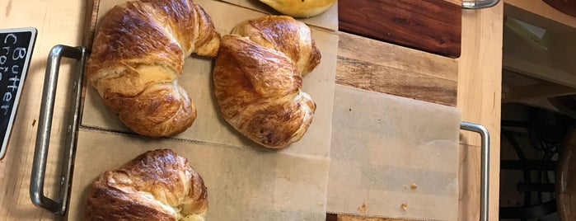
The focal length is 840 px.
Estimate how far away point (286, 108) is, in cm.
85.9
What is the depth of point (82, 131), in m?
0.81
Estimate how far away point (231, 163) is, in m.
0.88
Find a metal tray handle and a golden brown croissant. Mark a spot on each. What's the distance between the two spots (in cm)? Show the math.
Metal tray handle: at (48, 124), depth ≈ 77.3 cm
Golden brown croissant: at (266, 80), depth ≈ 84.6 cm
Offset in the image plane ≈ 20.4 cm
Depth offset = 84.6 − 77.3 = 7.3 cm
Total distance = √(offset in the image plane² + depth offset²) = √(20.4² + 7.3²) = 21.7 cm
